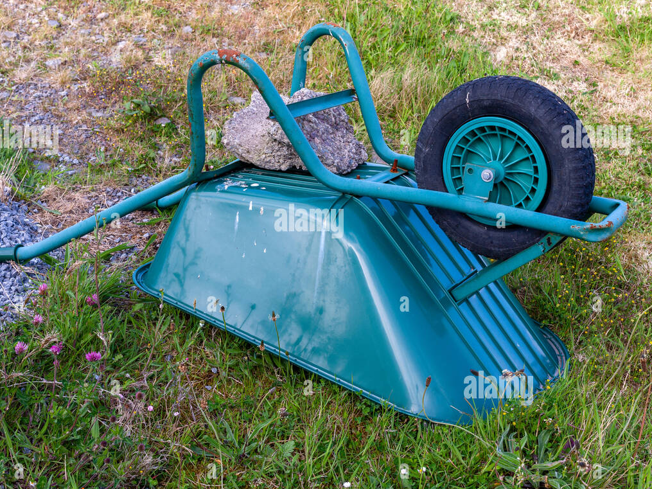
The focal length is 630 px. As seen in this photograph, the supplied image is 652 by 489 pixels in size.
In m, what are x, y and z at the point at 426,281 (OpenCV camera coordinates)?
(0.37, 0.14, 2.36)

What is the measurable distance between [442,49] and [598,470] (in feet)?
12.8

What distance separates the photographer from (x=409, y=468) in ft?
7.02

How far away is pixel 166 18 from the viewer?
564cm

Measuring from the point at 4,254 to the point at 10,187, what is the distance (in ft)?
2.69

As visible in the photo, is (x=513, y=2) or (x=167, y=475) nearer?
(x=167, y=475)

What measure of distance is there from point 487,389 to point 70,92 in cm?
401

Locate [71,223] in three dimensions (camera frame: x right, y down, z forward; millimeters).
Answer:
(-1485, -120, 3618)

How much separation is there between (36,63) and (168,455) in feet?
13.4

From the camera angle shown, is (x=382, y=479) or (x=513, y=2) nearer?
(x=382, y=479)

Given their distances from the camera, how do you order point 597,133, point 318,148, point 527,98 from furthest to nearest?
point 597,133, point 318,148, point 527,98

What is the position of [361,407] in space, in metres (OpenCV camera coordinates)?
(0.13, 0.61, 2.32)

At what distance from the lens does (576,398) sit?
2362 millimetres

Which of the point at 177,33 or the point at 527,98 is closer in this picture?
the point at 527,98

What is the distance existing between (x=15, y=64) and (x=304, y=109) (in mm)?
3632

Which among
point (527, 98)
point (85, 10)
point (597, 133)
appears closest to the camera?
point (527, 98)

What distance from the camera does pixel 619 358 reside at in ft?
9.02

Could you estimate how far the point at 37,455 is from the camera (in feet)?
6.80

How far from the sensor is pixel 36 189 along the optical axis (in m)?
3.79

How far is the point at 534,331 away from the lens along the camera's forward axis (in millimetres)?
2770

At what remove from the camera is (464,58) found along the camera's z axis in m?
5.09

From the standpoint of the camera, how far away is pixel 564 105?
2.03m

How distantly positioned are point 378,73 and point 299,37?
0.96 metres
